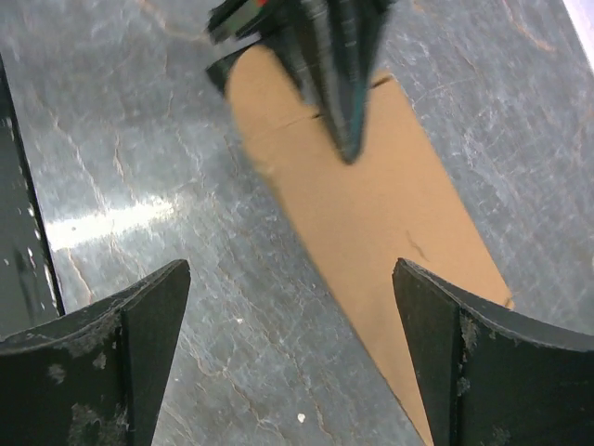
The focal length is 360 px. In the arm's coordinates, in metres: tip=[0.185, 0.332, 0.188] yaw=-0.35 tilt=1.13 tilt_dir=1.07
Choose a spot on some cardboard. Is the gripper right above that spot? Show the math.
Cardboard: pixel (384, 208)
Where the gripper would land: (228, 289)
Gap right in the image ≈ 0.065 m
Gap up in the image ≈ 0.038 m
Image right, in the arm's axes = (cos(yaw), sin(yaw)) = (cos(-0.35), sin(-0.35)) = (0.939, -0.343)
Image up, in the arm's axes = (-sin(yaw), cos(yaw)) = (0.343, 0.939)
Move = gap right · image right + gap up · image up = 0.065 · (0.939, -0.343) + 0.038 · (0.343, 0.939) = (0.074, 0.013) m
New position = tip + move = (0.185, 0.332) + (0.074, 0.013) = (0.259, 0.345) m
Distance to move = √(0.074² + 0.013²) = 0.075 m
Lined up (within 0.02 m)? 0.075 ≥ 0.02, so no
